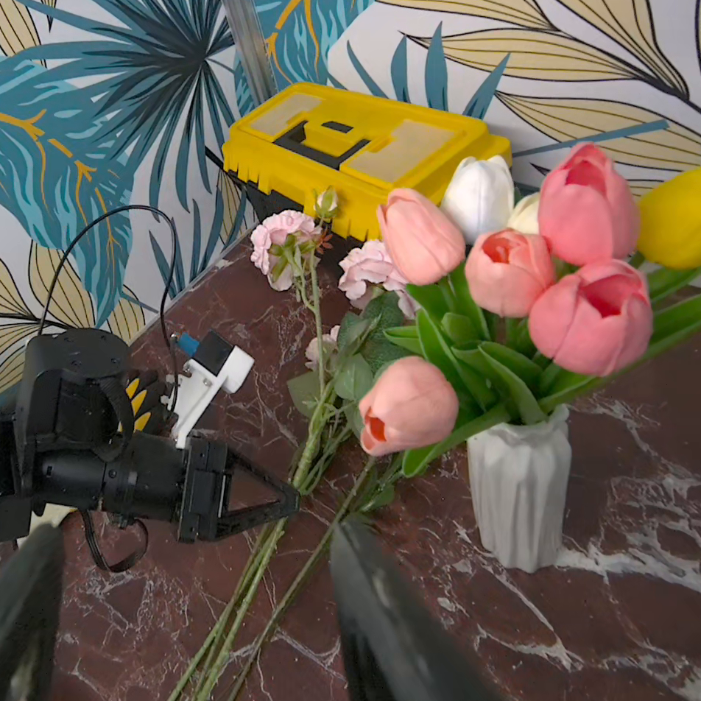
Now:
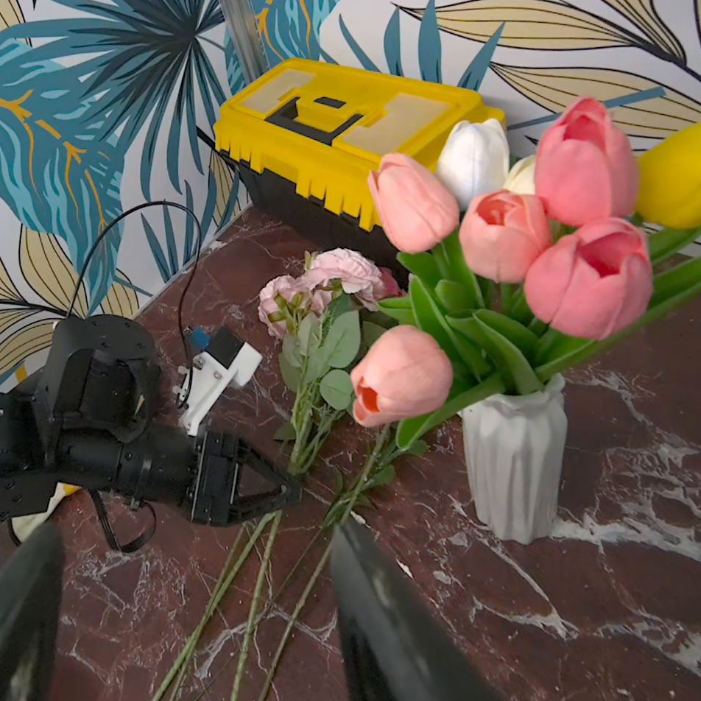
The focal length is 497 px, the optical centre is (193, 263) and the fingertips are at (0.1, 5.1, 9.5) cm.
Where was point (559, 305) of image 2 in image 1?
[561, 342]
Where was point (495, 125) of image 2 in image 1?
[500, 162]
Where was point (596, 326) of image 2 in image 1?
[598, 363]
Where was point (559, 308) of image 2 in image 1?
[562, 345]
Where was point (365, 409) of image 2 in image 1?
[373, 438]
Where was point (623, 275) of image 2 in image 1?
[624, 316]
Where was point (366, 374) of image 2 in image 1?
[374, 404]
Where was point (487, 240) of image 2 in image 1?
[492, 277]
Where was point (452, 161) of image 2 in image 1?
[458, 196]
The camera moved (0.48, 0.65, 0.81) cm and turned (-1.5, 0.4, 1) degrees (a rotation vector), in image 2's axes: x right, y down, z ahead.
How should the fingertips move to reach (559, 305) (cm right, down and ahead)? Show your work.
Same point in image 1: (561, 342)
Lens distortion: small, but non-square pixels can throw off triangulation
Estimated depth ~ 18.7 cm
Right of the camera = (x - centre x) * depth / focal length = (559 - 193) * 18.7 / 497 = 13.8 cm
Down from the camera = (y - centre y) * depth / focal length = (305 - 263) * 18.7 / 497 = 1.6 cm
From the fingertips = (right, down, depth) - fingertips = (13.8, 1.6, 18.7) - (0.1, 5.1, 9.5) = (13.7, -3.5, 9.2) cm
Between the fingers? no
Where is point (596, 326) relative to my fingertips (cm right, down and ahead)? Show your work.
Same point in image 1: (598, 363)
Lens distortion: small, but non-square pixels can throw off triangulation
Estimated depth ~ 18.3 cm
Right of the camera = (x - centre x) * depth / focal length = (596 - 193) * 18.3 / 497 = 14.8 cm
Down from the camera = (y - centre y) * depth / focal length = (326 - 263) * 18.3 / 497 = 2.3 cm
From the fingertips = (right, down, depth) - fingertips = (14.8, 2.3, 18.3) - (0.1, 5.1, 9.5) = (14.7, -2.8, 8.8) cm
Between the fingers? no
